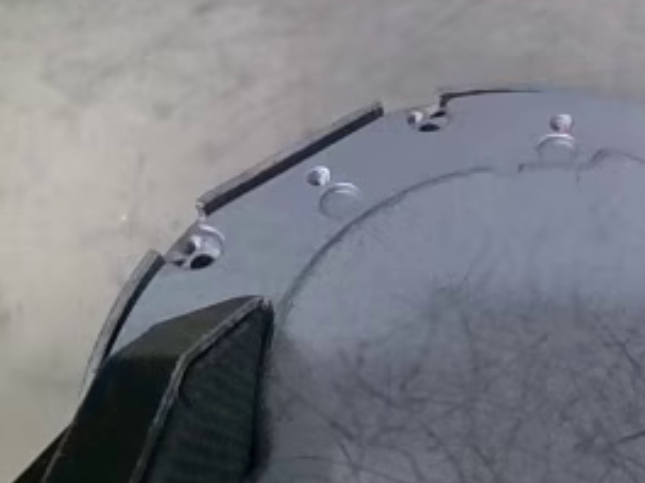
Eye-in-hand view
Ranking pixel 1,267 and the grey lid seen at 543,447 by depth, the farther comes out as pixel 1,267.
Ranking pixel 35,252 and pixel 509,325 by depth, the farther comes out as pixel 35,252.
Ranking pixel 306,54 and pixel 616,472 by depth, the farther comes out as pixel 306,54.
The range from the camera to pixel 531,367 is 9.5 centimetres.
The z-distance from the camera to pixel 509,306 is 9.9 centimetres.
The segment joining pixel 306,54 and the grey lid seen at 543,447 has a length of 9.9 centimetres.
